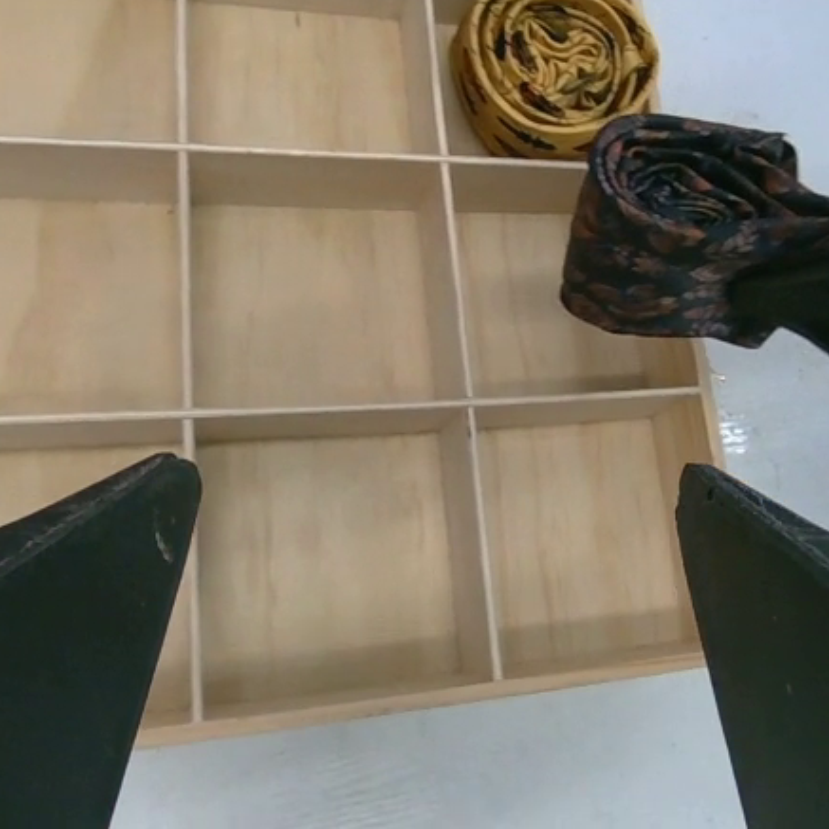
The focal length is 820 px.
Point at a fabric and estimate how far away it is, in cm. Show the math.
Position in the image: (556, 55)
Edge pixels: (471, 119), (623, 0)
Size in pixels = √((623 − 471)² + (119 − 0)²) = 193 px
Physical size ≈ 9.5 cm
Distance = focal length × physical size / size in pixels = 820 × 9.5 / 193 = 40.4 cm
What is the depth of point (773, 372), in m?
0.44
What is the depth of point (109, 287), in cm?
35.0
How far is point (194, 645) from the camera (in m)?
0.28
